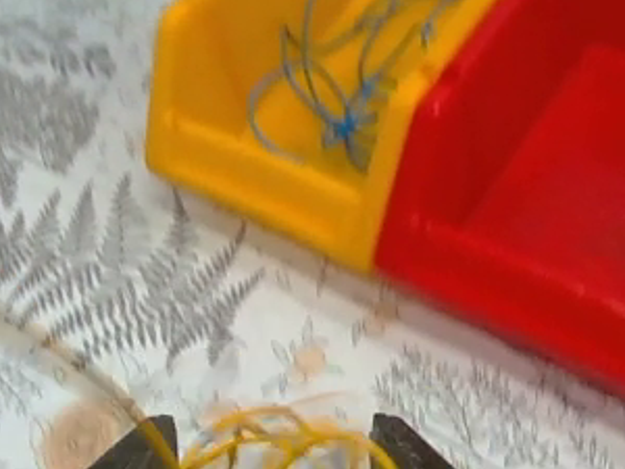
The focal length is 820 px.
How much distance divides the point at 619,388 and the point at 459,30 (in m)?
0.139

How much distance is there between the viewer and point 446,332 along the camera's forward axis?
326mm

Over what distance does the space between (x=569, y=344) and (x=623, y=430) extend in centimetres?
4.3

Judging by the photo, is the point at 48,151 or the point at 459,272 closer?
the point at 459,272

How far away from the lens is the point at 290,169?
329mm

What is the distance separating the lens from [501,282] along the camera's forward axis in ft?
0.951

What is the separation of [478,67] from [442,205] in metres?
0.053

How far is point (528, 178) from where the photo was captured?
0.359 metres

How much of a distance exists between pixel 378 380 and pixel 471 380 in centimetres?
3.6

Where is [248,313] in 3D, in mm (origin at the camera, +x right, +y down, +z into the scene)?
(-27, 34, 348)

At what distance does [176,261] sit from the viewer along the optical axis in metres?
0.372

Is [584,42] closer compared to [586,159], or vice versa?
[586,159]

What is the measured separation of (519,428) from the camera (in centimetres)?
29.8

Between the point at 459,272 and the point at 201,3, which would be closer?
the point at 459,272

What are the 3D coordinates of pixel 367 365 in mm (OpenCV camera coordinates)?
(22, 53, 324)

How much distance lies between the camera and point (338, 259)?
32.4 cm

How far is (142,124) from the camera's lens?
42.7 cm

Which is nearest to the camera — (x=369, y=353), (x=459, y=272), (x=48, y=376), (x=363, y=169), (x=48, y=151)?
(x=459, y=272)

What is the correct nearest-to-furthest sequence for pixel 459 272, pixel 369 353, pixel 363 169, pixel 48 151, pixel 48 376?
pixel 459 272
pixel 369 353
pixel 48 376
pixel 363 169
pixel 48 151

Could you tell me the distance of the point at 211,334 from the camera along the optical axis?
34.6 centimetres

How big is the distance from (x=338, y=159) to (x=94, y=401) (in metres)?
0.154

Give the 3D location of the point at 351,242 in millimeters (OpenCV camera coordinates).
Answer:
(15, 4, 317)
